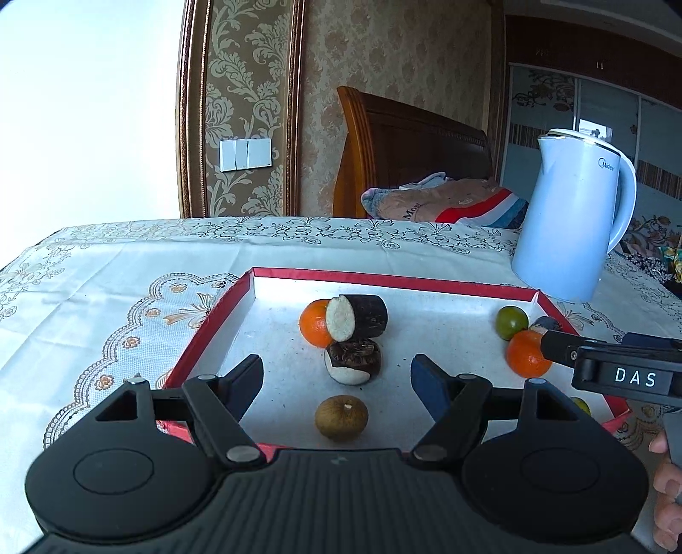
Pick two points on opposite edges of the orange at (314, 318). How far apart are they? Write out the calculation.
Physical span ≈ 3.6 cm
Opposite edges: (313, 301), (317, 346)
Span in pixels = √((317 − 313)² + (346 − 301)²) = 45 px
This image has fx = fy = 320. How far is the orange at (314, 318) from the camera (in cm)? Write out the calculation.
Depth = focal length × physical span ÷ span in pixels = 320 × 3.6 ÷ 45 = 25.6 cm
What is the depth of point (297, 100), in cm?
90.6
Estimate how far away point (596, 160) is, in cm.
29.0
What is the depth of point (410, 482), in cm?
5.1
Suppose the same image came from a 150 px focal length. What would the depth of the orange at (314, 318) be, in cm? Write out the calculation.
Depth = focal length × physical span ÷ span in pixels = 150 × 3.6 ÷ 45 = 12.0 cm
